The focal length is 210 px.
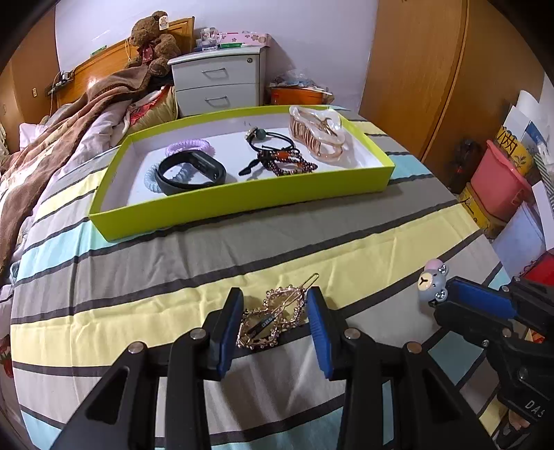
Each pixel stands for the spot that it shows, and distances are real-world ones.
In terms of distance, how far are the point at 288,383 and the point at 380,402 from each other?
0.072m

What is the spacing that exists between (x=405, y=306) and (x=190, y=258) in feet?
0.525

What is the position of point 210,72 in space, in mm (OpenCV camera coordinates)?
(-268, -699, 669)

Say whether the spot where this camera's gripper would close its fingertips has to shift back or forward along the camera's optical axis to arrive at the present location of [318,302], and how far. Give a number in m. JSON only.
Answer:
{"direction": "back", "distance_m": 0.029}

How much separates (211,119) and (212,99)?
2.453 ft

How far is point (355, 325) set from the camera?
121 mm

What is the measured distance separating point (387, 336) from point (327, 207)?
0.376 feet

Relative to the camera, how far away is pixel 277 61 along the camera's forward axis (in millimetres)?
945

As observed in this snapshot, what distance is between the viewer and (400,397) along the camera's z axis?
0.048m

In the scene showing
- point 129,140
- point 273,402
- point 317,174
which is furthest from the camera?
point 129,140

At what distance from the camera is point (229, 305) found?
0.098 meters

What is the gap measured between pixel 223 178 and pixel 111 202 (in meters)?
0.117

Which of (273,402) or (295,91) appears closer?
(273,402)

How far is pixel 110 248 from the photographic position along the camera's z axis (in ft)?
0.476

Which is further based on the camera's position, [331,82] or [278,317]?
[331,82]

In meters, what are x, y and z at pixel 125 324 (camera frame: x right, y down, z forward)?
(-0.102, 0.059, 0.111)

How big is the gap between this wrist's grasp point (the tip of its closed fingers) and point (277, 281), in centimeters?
1.1

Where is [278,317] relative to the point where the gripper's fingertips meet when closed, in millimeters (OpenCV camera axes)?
(3, 13, -8)

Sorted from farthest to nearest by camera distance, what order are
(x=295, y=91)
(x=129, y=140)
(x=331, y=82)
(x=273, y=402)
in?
(x=331, y=82)
(x=295, y=91)
(x=129, y=140)
(x=273, y=402)

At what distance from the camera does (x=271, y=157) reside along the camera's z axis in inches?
7.62

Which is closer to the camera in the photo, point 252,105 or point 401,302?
point 401,302

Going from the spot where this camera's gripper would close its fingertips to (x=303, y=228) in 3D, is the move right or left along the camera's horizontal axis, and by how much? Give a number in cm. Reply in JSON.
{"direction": "right", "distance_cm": 2.3}

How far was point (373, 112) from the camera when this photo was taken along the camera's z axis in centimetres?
93.1

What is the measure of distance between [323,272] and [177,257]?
4.15 inches

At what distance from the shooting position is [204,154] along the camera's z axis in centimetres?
18.2

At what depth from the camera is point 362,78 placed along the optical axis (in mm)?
984

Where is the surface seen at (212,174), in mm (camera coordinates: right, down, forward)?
(-55, -57, 181)
